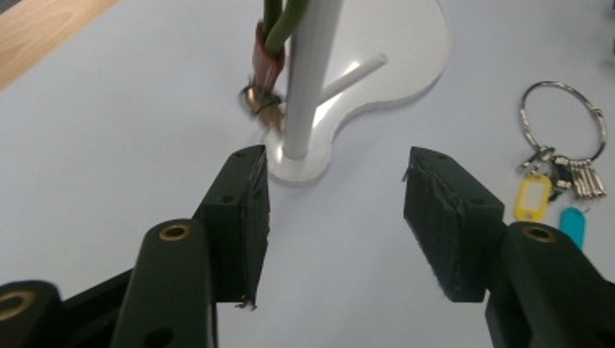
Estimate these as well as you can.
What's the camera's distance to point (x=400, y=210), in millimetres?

Roughly 292 mm.

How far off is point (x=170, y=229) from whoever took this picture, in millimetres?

77 mm from the camera.

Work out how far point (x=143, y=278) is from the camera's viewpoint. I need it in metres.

I'd estimate 0.063 m.

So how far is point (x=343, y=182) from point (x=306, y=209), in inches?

It comes to 1.5 in.

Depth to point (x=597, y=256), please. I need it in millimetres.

Point (x=597, y=256) sits about 297 mm away.

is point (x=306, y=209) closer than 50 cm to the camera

Yes

